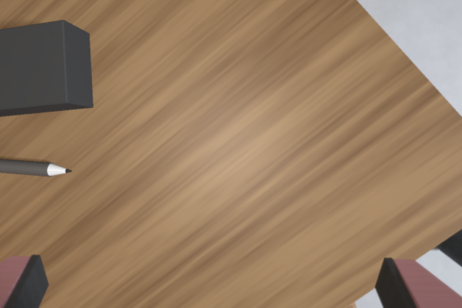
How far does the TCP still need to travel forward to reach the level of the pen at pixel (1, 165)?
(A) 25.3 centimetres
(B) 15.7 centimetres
(B) 15.7 centimetres

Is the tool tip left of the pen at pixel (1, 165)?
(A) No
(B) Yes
(A) No

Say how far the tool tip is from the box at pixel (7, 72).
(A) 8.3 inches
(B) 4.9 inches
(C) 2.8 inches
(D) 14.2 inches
(A) 8.3 inches

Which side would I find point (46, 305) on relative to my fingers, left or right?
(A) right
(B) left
(B) left

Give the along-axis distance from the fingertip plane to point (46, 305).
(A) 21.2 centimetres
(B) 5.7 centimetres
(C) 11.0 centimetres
(C) 11.0 centimetres

